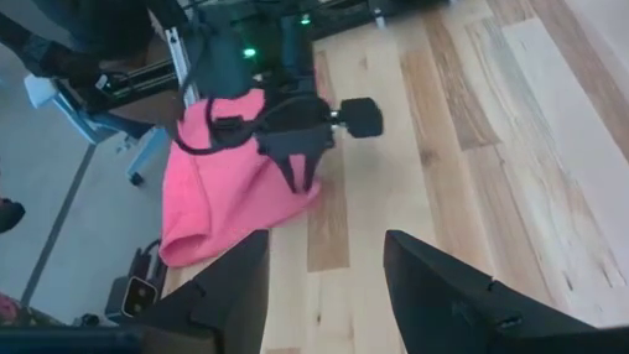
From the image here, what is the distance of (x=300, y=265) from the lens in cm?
42.9

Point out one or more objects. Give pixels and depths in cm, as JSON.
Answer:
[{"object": "pink towel", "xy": [225, 186], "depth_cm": 52.4}]

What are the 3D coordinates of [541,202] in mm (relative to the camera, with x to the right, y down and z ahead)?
(209, 23, 383)

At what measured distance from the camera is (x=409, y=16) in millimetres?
617

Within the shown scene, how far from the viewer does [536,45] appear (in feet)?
1.628

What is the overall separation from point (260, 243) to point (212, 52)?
27.4cm

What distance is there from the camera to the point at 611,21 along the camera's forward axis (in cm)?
48.0

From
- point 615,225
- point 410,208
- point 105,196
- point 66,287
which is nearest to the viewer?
point 615,225

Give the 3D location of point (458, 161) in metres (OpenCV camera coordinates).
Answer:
(0.153, -0.017, 0.439)

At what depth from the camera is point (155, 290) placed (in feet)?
1.502

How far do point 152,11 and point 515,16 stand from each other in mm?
524

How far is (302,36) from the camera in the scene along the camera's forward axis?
1.215 feet

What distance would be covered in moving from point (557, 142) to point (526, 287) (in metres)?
0.157

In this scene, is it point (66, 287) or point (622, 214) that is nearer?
point (622, 214)

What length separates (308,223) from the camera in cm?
45.7

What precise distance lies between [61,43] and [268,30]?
52.8cm

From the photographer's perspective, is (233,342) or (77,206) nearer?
(233,342)

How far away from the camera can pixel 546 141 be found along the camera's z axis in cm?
41.8
